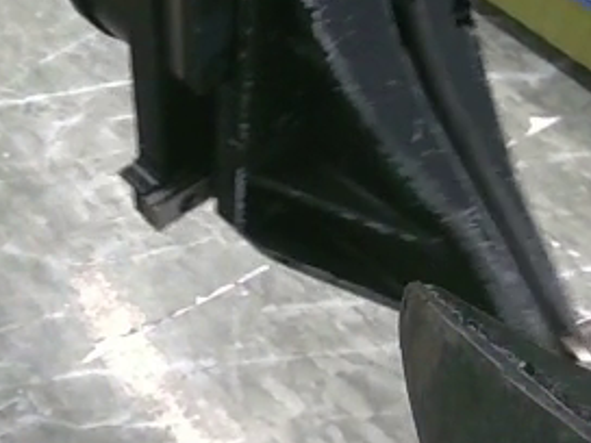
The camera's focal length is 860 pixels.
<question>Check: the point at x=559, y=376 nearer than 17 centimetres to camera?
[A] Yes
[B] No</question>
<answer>A</answer>
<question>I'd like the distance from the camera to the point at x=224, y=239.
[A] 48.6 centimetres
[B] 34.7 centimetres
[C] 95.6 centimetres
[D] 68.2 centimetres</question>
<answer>A</answer>
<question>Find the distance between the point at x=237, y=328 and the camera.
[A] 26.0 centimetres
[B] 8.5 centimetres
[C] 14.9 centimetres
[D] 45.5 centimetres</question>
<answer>D</answer>
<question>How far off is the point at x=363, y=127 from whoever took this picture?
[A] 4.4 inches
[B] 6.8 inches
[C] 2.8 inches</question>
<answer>B</answer>
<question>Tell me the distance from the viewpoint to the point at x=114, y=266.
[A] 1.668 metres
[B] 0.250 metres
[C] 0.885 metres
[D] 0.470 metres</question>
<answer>D</answer>
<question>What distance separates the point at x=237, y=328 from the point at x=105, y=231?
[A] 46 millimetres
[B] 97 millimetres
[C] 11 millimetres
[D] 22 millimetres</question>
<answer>B</answer>
